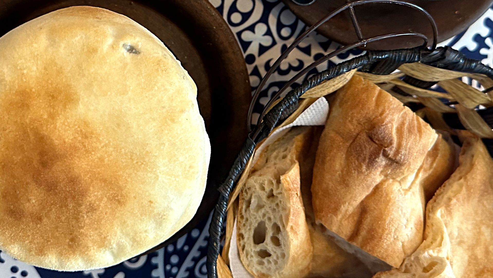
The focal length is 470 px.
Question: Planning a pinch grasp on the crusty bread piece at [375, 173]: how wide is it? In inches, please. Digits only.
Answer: 3.5

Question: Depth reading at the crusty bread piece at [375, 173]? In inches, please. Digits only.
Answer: 12.1

